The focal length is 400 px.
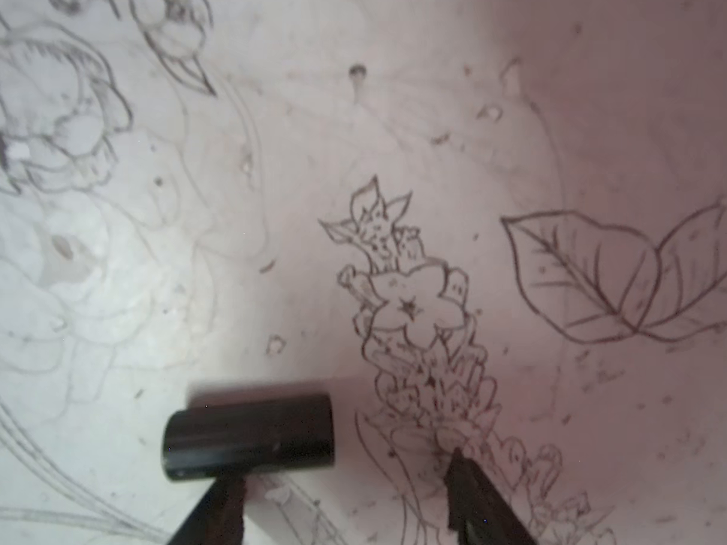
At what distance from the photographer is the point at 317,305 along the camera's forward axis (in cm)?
8.7

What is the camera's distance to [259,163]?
7.8 centimetres

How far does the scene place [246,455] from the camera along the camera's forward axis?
0.285 ft

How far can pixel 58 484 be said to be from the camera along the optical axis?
0.094 meters

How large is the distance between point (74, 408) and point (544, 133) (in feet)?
0.374

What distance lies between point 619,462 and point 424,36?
0.104 metres

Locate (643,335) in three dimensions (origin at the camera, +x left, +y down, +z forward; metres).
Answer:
(-0.064, 0.013, 0.096)

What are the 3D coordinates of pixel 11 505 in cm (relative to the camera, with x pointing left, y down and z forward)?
(8.3, 5.1, 9.4)

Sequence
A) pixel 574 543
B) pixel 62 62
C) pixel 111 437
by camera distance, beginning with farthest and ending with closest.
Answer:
1. pixel 574 543
2. pixel 111 437
3. pixel 62 62

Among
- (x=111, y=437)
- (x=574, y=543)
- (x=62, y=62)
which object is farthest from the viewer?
(x=574, y=543)

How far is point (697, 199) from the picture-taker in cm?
8.8

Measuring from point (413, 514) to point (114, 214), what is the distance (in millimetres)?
95

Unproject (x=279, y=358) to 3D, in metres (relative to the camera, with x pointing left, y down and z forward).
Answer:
(0.019, 0.018, 0.090)

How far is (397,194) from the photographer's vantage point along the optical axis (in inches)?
3.22

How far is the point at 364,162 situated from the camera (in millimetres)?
80

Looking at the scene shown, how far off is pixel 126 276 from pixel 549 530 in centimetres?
11.8

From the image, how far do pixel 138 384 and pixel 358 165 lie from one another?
0.215 ft

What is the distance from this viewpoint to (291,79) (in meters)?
0.074

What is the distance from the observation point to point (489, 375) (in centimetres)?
9.5

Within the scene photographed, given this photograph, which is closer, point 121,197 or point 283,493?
point 121,197

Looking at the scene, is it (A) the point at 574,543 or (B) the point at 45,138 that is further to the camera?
(A) the point at 574,543

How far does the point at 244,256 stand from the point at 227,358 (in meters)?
0.022

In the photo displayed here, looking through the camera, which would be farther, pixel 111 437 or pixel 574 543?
pixel 574 543
